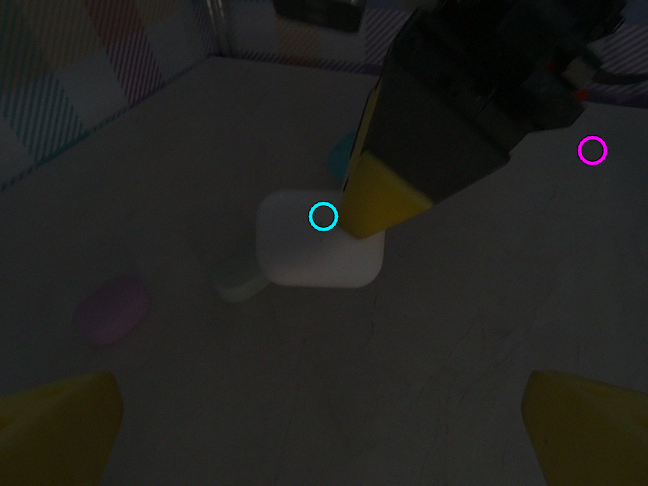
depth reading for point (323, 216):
17.7 cm
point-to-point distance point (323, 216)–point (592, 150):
43.3 cm
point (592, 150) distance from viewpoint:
45.6 cm
